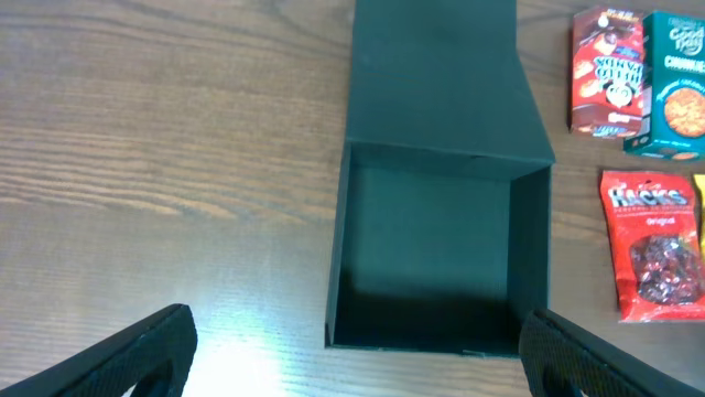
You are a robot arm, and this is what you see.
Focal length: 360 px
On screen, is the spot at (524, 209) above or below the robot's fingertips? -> above
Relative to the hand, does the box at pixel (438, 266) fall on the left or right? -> right
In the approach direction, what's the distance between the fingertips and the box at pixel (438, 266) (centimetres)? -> 25.2 cm
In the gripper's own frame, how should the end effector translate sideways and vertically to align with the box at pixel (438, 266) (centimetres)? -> right 9.2 cm, down 16.9 cm
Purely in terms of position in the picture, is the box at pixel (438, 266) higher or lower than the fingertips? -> higher
